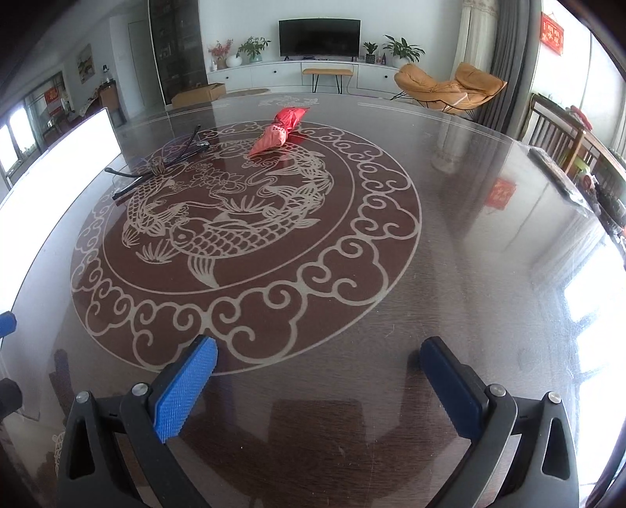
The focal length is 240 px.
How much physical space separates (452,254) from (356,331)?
9.1cm

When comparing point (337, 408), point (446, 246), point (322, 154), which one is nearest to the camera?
point (337, 408)

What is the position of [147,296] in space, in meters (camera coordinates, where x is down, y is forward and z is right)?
(0.018, 0.130, -0.112)

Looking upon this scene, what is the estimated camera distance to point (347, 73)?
1.783 metres

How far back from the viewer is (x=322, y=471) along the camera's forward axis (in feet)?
0.257

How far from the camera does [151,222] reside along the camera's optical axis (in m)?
0.172

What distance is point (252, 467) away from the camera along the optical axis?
7.8cm

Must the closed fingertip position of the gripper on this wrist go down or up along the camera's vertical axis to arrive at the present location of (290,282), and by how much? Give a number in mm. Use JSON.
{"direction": "up", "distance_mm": 28}

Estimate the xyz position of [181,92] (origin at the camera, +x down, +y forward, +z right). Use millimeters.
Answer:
(-2261, 2100, -1738)

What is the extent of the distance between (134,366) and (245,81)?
3.109m

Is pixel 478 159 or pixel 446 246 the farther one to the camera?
pixel 478 159

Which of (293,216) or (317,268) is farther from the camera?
(293,216)

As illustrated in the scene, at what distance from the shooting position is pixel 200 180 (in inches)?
8.08

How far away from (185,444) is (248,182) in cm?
20.0

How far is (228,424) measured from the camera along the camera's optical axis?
91 millimetres

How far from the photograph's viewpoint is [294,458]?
0.270 feet

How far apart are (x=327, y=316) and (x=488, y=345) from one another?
0.099 meters

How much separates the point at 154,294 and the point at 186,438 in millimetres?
92

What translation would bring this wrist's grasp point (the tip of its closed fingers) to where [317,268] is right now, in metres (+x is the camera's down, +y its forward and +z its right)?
(-0.037, 0.014, -0.001)

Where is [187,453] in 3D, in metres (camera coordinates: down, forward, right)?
(0.090, 0.079, -0.063)

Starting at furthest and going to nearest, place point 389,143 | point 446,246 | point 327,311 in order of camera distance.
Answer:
point 389,143 → point 446,246 → point 327,311

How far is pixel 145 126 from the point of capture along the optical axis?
0.388m

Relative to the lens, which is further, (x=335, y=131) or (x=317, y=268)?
(x=335, y=131)

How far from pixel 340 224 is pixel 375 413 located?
0.397 feet

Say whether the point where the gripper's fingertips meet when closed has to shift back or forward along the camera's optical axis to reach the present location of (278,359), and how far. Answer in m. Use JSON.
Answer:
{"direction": "back", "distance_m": 0.018}

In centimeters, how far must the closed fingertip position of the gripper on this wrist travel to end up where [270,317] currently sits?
2.8

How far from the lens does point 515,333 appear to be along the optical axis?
4.43 inches
